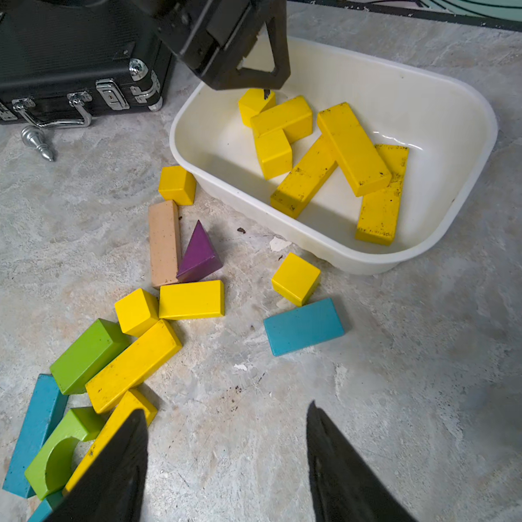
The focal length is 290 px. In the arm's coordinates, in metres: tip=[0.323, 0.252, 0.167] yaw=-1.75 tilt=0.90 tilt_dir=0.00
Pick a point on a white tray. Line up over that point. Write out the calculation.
White tray: at (414, 107)
Spot straight below the gripper: (265, 409)
Error right in the image ≈ 0.148 m
Error up in the image ≈ 0.227 m
Image right, in the arm's axes = (cos(yaw), sin(yaw)) = (cos(-1.75), sin(-1.75)) = (-0.178, -0.984)
Image up, in the arm's axes = (-sin(yaw), cos(yaw)) = (0.984, -0.178)
Move = error right * image right + error up * image up = 0.148 * (-0.178, -0.984) + 0.227 * (0.984, -0.178) = (0.197, -0.186) m
Goal = tip + move = (0.323, 0.252) + (0.197, -0.186) = (0.520, 0.066) m
Distance to move = sqrt(0.197^2 + (-0.186)^2) = 0.271 m
Lined up already (within 0.02 m)? 0.271 >= 0.02, so no
